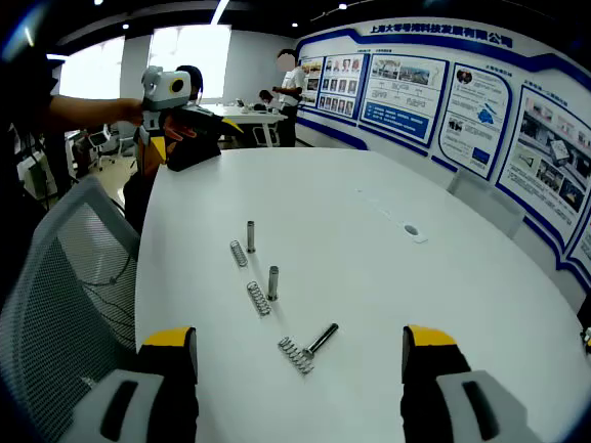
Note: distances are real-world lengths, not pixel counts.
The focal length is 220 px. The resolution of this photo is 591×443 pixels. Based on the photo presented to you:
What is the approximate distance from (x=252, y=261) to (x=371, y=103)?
9.530 ft

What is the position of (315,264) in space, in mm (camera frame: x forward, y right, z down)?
(356, 34, 72)

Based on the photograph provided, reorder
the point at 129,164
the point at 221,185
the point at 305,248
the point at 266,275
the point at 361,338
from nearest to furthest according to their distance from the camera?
the point at 361,338 → the point at 266,275 → the point at 305,248 → the point at 221,185 → the point at 129,164

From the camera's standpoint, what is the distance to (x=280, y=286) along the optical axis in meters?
0.307

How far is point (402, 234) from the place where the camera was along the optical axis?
0.471 meters

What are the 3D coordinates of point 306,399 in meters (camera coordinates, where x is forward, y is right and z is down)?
(0.172, 0.011, 0.189)

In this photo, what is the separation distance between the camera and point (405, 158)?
2223 mm

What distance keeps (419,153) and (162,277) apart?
2504 millimetres

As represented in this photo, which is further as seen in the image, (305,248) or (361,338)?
(305,248)

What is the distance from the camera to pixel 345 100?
2898mm

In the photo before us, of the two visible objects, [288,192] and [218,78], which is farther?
[218,78]

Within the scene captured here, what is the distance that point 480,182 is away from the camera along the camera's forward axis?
28.31 inches

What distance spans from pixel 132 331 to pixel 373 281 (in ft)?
1.335

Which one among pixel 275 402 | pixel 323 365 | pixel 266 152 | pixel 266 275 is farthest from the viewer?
pixel 266 152

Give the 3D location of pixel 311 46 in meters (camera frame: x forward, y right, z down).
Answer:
(3.279, 0.301, -3.533)

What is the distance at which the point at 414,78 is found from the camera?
5.851 ft

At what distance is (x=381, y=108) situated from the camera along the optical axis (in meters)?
2.350

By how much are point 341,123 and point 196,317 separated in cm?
341.2

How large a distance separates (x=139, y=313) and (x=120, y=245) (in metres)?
0.164

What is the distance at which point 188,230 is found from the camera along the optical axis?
386 millimetres

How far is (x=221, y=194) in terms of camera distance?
20.39 inches

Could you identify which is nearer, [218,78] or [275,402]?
[275,402]

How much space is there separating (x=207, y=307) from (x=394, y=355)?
259 millimetres
